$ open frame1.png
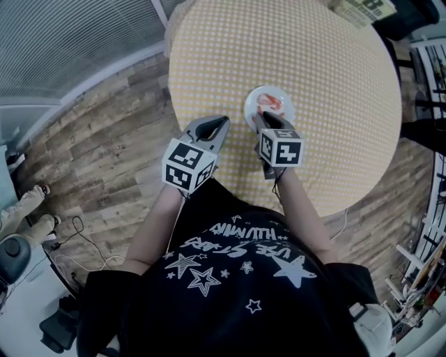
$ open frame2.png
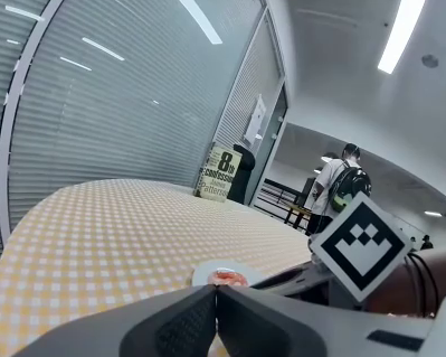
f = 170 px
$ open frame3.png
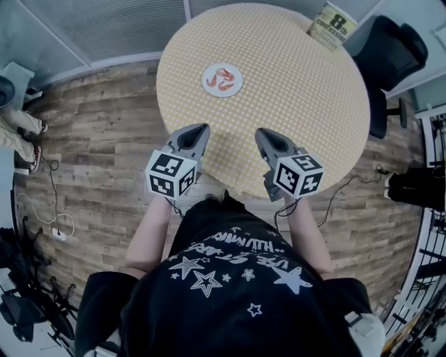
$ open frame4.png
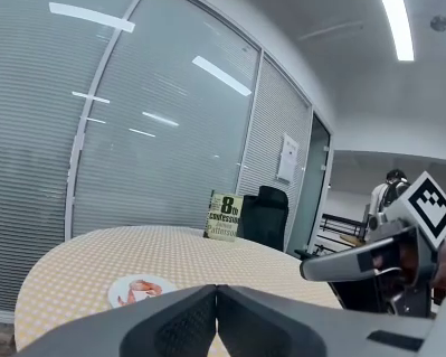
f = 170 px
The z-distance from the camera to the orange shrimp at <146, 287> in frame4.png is 312 millimetres.
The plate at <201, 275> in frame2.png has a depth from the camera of 223 millimetres.
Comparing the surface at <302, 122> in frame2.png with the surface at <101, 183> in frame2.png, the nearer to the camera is the surface at <101, 183> in frame2.png.
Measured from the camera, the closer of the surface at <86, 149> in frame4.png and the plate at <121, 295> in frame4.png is the plate at <121, 295> in frame4.png.
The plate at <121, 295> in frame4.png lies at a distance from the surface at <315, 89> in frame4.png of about 2909 millimetres.
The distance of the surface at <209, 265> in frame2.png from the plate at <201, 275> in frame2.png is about 34 millimetres.
